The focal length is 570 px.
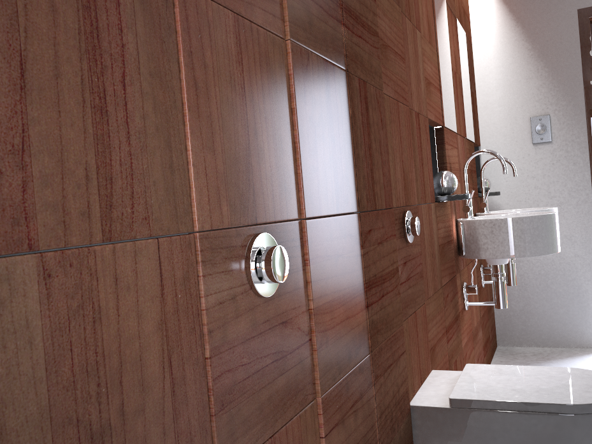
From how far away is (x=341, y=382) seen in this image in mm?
1098

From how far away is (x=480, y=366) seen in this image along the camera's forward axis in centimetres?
117

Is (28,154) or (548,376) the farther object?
(548,376)

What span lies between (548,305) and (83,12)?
970 millimetres

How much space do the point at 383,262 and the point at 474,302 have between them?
0.68 feet

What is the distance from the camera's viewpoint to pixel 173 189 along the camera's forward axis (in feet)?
2.24

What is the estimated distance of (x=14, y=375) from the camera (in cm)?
47

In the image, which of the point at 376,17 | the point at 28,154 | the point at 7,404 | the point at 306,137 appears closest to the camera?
the point at 7,404

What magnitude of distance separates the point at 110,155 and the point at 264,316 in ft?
1.21

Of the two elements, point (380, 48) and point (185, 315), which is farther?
point (380, 48)

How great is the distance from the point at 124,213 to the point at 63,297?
12cm

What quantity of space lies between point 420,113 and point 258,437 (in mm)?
732

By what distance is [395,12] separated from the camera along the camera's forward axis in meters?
1.20

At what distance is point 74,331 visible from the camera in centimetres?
53

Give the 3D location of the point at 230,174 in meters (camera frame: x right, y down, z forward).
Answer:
(-0.09, -0.07, 0.79)

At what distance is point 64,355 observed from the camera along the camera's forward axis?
0.52m

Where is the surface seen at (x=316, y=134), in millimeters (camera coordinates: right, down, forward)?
(39, -167, 1071)

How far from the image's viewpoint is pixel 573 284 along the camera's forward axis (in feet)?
3.57

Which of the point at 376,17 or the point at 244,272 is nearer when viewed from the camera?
the point at 244,272

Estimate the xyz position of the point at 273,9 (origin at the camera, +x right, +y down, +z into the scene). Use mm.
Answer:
(-38, -361, 957)

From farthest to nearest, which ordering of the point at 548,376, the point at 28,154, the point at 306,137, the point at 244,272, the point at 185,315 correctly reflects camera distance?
the point at 548,376
the point at 306,137
the point at 244,272
the point at 185,315
the point at 28,154

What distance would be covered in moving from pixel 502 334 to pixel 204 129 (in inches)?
30.0

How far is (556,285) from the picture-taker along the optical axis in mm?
1102
